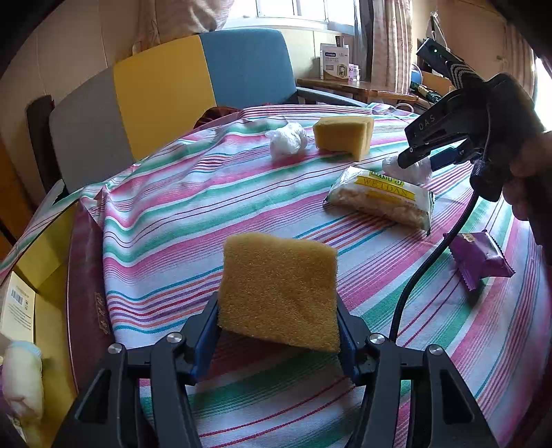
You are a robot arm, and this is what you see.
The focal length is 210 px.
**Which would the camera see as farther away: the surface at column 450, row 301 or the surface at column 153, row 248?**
surface at column 153, row 248

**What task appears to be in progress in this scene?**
Picking up items from a bed

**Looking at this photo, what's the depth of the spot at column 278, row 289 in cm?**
9.5

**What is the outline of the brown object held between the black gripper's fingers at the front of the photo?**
Roughly hexagonal

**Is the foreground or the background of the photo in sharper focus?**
The foreground is in sharper focus, while the background is somewhat blurred.

